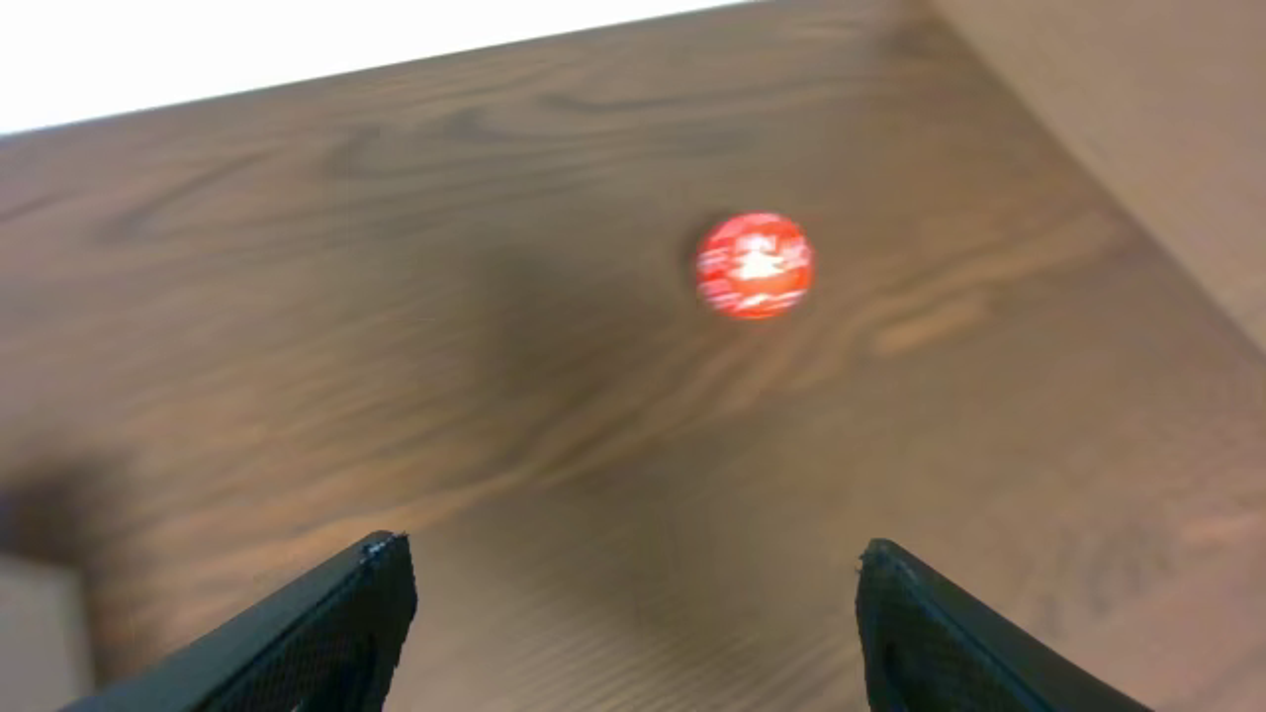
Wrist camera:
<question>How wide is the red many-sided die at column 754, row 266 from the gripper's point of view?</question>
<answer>~7.2 cm</answer>
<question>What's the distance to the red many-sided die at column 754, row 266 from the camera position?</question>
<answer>~38.9 cm</answer>
